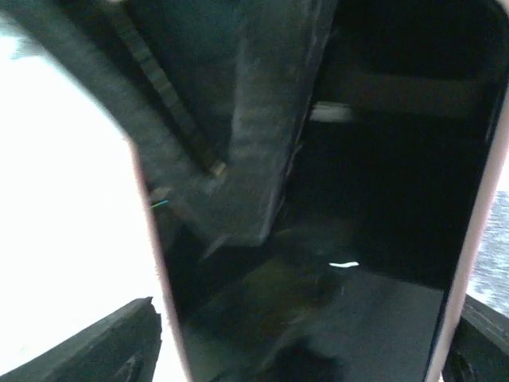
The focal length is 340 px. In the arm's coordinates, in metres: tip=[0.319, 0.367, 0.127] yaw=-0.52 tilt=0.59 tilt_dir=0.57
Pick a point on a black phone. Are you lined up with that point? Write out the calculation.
Black phone: at (370, 159)
Spot straight below the gripper: (249, 264)
Gap right in the image ≈ 0.009 m
Gap up in the image ≈ 0.040 m
Image right, in the arm's axes = (cos(yaw), sin(yaw)) = (cos(-0.52), sin(-0.52)) = (0.868, -0.497)
Image up, in the arm's axes = (-sin(yaw), cos(yaw)) = (0.497, 0.868)
Move = gap right × image right + gap up × image up = 0.009 × (0.868, -0.497) + 0.040 × (0.497, 0.868) = (0.028, 0.030) m
Target = tip + move = (0.319, 0.367) + (0.028, 0.030) = (0.347, 0.397) m
Length of the move = √(0.028² + 0.030²) = 0.041 m
Lined up (within 0.02 m)? 0.041 ≥ 0.02, so no
